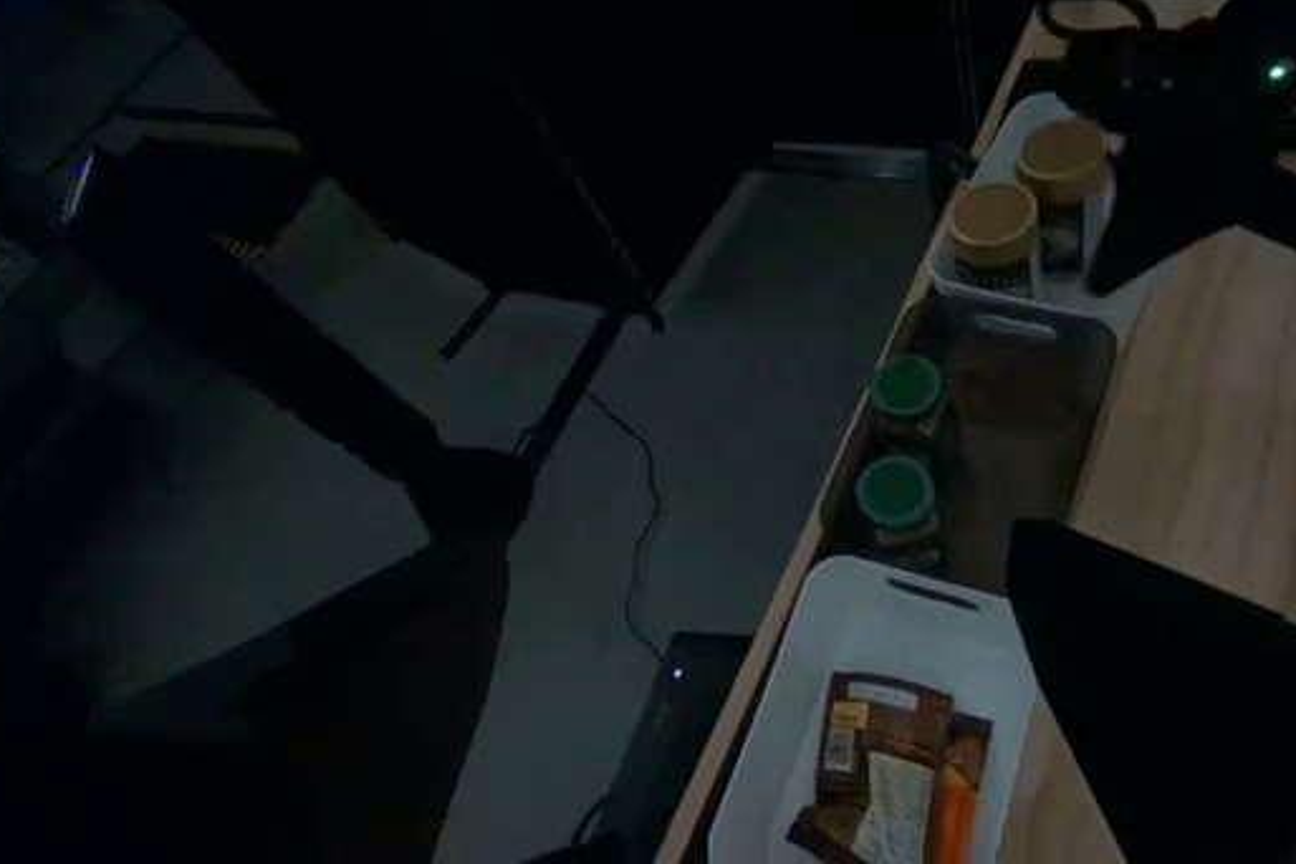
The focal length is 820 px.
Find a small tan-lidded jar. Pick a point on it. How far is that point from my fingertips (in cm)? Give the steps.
Where the fingertips would meet: pixel (773, 560), depth ≈ 11.0 cm
Small tan-lidded jar: pixel (1059, 157), depth ≈ 55.2 cm
Ahead = object depth - fingertip depth = 55.2 - 11.0 = 44.2 cm
Right of the fingertips ≈ 23.6 cm
Down from the fingertips ≈ -19.5 cm
Total distance = sqrt(ahead^2 + right^2 + down^2) = sqrt(44.2^2 + 23.6^2 + (-19.5)^2) = 53.8 cm
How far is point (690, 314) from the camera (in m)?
1.999
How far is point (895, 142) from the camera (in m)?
1.948
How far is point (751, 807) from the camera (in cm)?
47.1
